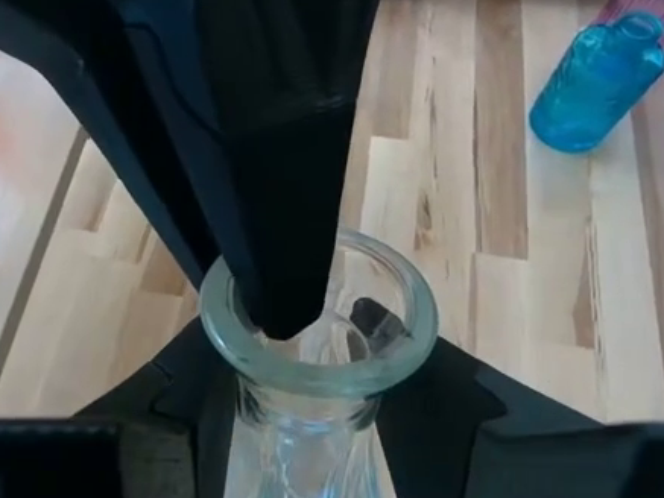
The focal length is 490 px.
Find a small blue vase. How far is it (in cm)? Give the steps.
Pixel: (613, 66)
Endpoints: (569, 52), (631, 107)
Size in the image = sqrt((631 - 569)**2 + (107 - 52)**2) = 83 px
Physical size ~ 6.5 cm
Depth = focal length * physical size / size in the image = 490 * 6.5 / 83 = 38.4 cm
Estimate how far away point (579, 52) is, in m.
0.366
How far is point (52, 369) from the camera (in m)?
0.385
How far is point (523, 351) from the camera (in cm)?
35.7
